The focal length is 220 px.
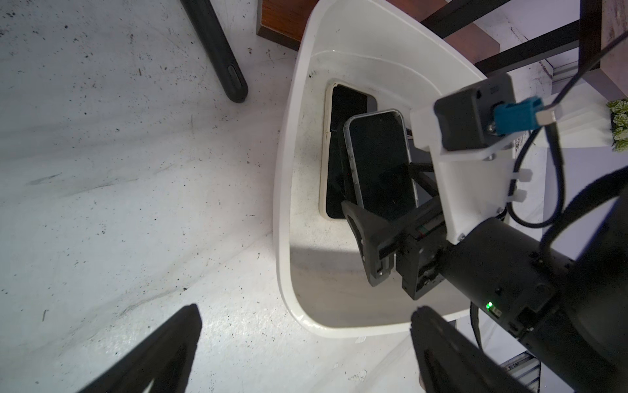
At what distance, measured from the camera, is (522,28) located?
0.500 meters

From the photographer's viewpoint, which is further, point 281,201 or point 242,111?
point 242,111

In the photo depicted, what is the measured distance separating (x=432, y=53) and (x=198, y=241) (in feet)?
1.006

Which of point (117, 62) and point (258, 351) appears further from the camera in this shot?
point (258, 351)

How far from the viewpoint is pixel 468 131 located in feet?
0.426

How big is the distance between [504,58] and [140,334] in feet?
1.880

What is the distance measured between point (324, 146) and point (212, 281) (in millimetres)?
178

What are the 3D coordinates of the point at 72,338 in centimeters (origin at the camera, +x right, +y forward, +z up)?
(-17.5, 16.2, -10.0)

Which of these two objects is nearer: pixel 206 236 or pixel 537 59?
pixel 206 236

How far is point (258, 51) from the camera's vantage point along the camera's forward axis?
8.86 inches

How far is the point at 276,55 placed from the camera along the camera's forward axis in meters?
0.234

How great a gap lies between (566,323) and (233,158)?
256 millimetres

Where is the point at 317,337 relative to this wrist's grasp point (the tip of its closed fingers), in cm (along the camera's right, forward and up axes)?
(1.0, 16.6, -10.9)

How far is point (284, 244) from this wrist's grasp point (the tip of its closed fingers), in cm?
6.6

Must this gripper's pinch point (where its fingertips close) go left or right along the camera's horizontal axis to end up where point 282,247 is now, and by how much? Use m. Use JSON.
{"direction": "left", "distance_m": 0.019}

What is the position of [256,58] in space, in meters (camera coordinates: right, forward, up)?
(-0.054, 0.224, 0.129)

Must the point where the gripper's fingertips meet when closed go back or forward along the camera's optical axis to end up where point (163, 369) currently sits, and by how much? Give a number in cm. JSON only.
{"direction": "back", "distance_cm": 2.4}

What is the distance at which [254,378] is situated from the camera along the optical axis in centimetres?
22.6

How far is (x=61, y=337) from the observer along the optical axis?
15.9 centimetres

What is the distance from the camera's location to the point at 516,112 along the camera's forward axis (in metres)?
0.121

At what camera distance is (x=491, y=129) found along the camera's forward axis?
0.422 ft

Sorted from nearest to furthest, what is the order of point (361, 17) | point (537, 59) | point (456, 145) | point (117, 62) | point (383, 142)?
point (456, 145), point (117, 62), point (361, 17), point (383, 142), point (537, 59)

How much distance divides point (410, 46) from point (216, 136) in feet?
0.731

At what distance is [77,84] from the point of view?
0.163 m

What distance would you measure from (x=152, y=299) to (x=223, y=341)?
2.96 inches

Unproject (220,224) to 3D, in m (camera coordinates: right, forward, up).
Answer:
(-0.085, 0.210, -0.027)

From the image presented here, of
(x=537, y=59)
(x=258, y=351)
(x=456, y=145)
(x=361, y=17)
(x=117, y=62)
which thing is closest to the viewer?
(x=456, y=145)
